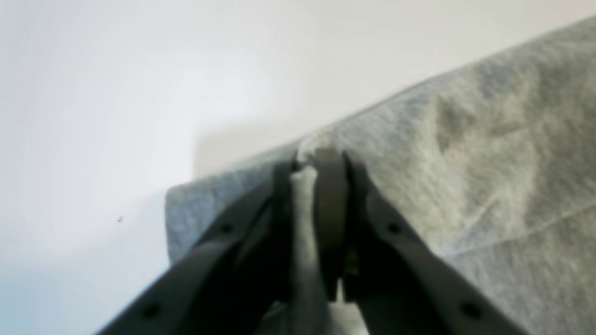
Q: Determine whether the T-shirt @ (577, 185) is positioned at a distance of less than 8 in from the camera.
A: yes
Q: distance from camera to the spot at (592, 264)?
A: About 5 in from the camera.
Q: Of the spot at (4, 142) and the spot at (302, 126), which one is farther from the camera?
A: The spot at (4, 142), it's more distant.
